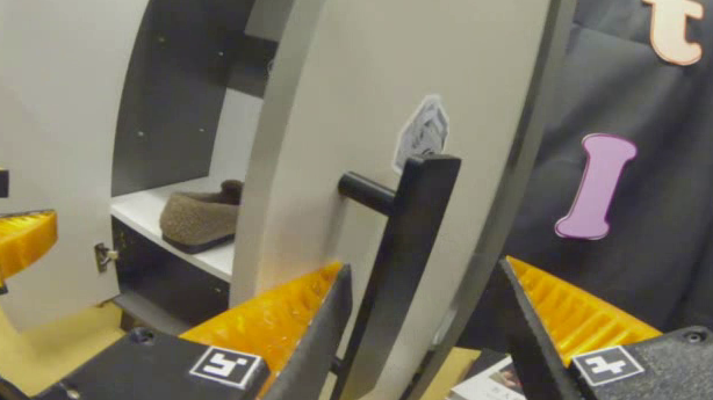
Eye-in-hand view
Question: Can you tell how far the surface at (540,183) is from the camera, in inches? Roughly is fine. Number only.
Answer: 31

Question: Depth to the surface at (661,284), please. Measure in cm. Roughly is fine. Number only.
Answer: 73

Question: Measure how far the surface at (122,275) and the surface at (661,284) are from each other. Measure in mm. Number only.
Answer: 1211

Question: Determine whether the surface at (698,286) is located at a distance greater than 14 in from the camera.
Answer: yes

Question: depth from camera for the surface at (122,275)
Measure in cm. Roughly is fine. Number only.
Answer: 54

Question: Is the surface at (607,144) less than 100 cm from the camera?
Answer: yes

